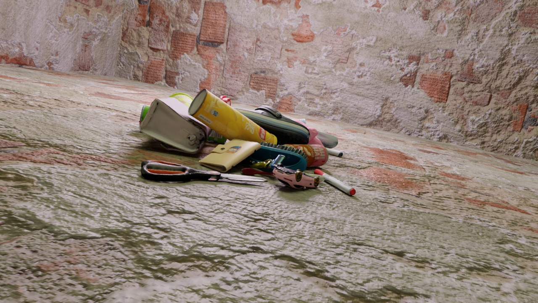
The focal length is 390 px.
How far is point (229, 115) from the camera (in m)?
0.86
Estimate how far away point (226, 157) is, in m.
0.80
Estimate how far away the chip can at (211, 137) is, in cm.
105.7
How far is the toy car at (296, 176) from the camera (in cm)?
75.2
